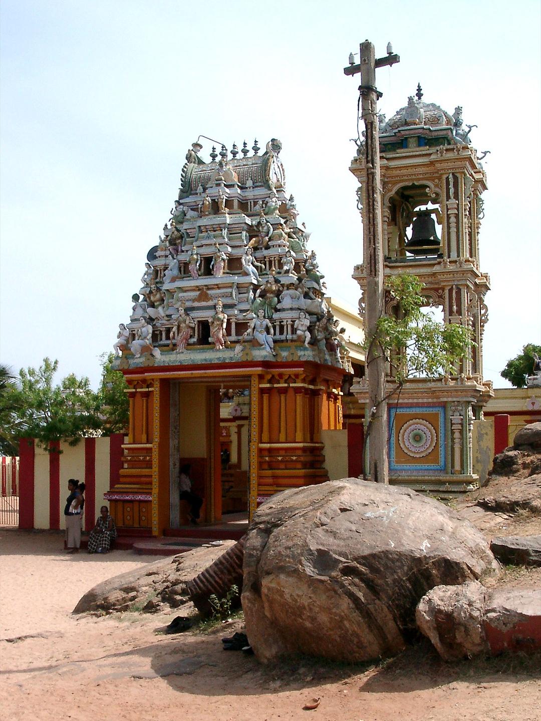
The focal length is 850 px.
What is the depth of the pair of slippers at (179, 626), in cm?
989.8
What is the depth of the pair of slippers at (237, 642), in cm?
846.9
